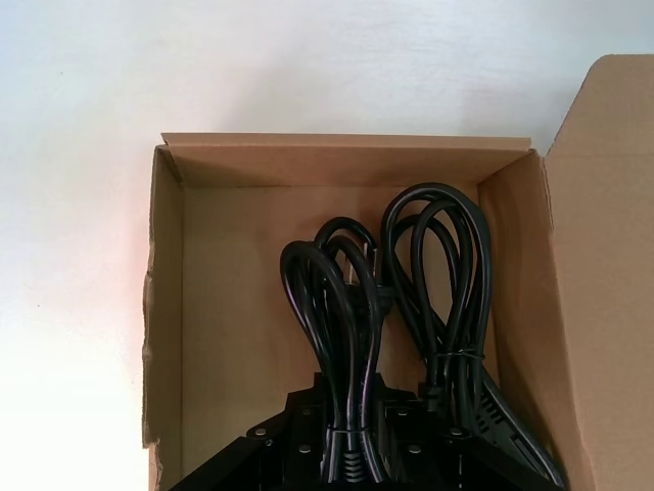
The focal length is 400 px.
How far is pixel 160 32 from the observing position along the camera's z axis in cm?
22.9

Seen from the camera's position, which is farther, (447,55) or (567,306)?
(447,55)

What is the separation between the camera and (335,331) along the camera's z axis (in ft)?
0.503

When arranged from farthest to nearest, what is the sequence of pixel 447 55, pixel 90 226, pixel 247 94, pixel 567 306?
pixel 447 55 > pixel 247 94 > pixel 90 226 > pixel 567 306

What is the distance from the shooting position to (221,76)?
0.231 meters

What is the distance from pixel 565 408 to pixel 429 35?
23.2 cm

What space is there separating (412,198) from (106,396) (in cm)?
17.9

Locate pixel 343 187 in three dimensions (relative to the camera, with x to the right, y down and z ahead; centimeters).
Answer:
(0.8, -3.4, 22.6)

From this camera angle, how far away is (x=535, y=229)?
19.4cm

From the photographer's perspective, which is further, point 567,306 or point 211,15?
point 211,15

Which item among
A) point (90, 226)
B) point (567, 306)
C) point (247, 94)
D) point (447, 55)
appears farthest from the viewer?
point (447, 55)

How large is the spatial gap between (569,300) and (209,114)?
0.208m

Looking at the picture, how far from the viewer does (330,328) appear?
153 millimetres

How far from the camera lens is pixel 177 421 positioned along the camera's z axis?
186 mm

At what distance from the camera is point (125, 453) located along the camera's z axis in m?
0.190

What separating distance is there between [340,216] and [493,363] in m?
0.116

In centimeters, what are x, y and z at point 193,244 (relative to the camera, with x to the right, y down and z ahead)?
(-7.1, -0.1, 20.9)

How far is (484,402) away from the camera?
0.626 ft

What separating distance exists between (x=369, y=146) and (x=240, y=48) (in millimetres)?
116

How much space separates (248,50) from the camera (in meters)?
0.236

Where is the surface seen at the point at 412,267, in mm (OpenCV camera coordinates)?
(42, 10, 202)

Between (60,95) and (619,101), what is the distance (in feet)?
0.955

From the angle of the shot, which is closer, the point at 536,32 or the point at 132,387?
the point at 132,387
